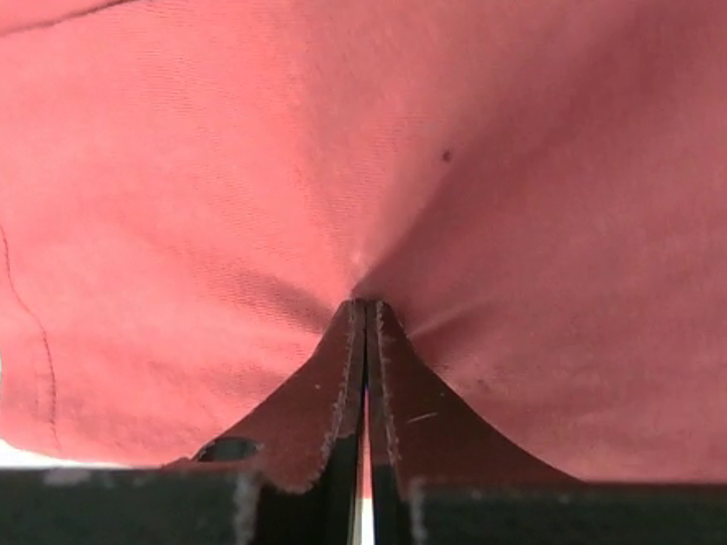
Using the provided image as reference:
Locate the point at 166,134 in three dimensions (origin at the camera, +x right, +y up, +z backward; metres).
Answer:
(-0.048, 0.033, -0.160)

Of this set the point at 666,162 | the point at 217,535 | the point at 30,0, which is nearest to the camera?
the point at 217,535

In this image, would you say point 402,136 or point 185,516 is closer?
point 185,516

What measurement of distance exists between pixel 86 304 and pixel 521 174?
0.13 m

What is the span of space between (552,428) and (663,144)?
0.213 ft

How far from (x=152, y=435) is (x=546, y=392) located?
12.4 cm

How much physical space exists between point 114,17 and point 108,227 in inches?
2.09

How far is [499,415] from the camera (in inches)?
5.86

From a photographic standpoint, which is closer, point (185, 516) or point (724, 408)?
point (185, 516)

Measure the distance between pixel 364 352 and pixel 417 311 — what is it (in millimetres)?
32

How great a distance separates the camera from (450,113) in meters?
0.13

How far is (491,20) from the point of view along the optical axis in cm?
12.7

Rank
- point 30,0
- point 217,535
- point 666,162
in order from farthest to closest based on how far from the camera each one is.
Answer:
point 30,0, point 666,162, point 217,535

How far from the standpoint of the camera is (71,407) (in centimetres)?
21.1

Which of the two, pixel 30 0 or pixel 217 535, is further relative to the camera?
pixel 30 0

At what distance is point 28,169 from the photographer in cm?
18.6

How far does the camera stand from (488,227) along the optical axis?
136 mm

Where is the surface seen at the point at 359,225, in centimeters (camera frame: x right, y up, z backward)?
(-0.1, 1.0, -14.4)

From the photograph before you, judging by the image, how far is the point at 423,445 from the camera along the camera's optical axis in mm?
74

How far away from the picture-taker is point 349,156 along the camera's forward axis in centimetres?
14.3

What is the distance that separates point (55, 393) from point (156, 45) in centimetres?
12.2

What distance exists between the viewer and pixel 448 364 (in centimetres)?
14.9

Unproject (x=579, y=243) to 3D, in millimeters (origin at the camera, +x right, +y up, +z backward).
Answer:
(43, 6, -129)
